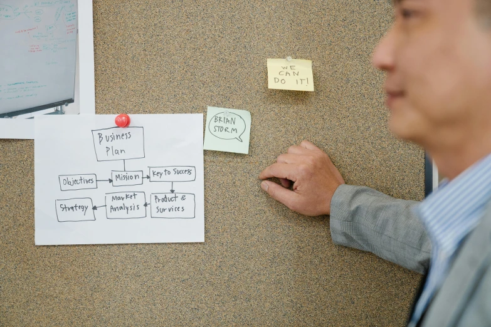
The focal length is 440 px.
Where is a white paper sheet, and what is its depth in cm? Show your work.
Location: (118, 179)
Edges: (34, 180), (202, 178)
Apparent span = sqrt((202 - 34)**2 + (180 - 178)**2) = 168 px
True span ~ 28.4 cm
Distance = focal length * true span / apparent span = 440 * 28.4 / 168 = 74.4 cm
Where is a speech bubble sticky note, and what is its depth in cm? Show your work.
Location: (227, 130)
Edges: (206, 120), (248, 140)
Apparent span = sqrt((248 - 206)**2 + (140 - 120)**2) = 47 px
True span ~ 7.9 cm
Distance = focal length * true span / apparent span = 440 * 7.9 / 47 = 74.0 cm
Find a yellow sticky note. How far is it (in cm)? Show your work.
Location: (290, 74)
Edges: (268, 71), (313, 77)
Apparent span = sqrt((313 - 268)**2 + (77 - 71)**2) = 45 px
True span ~ 7.7 cm
Distance = focal length * true span / apparent span = 440 * 7.7 / 45 = 75.3 cm
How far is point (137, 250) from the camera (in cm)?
73.9
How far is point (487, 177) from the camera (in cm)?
46.9
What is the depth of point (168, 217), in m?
0.73
